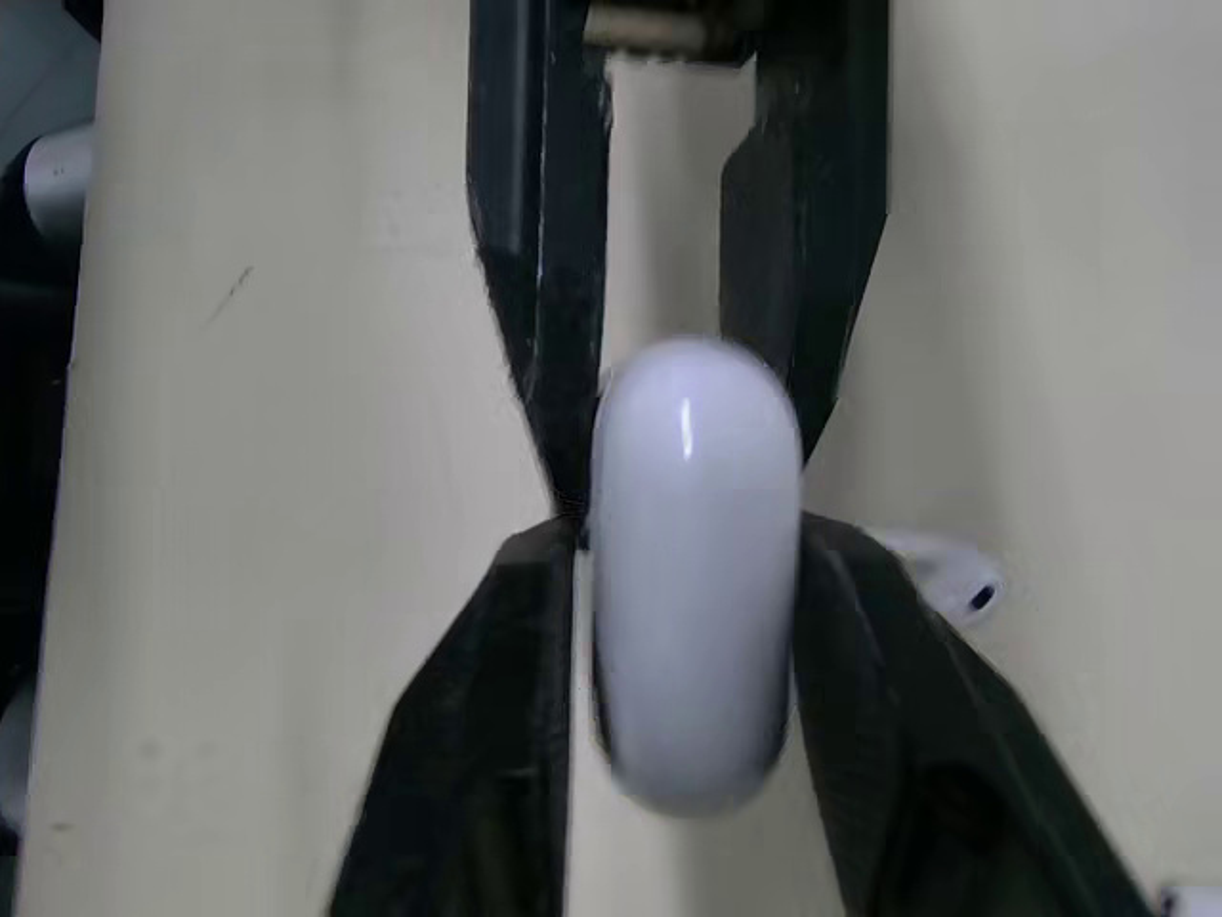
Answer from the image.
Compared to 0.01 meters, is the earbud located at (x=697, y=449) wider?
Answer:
yes
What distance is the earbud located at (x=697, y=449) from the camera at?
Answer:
7 centimeters
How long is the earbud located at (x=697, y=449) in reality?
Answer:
5 centimeters
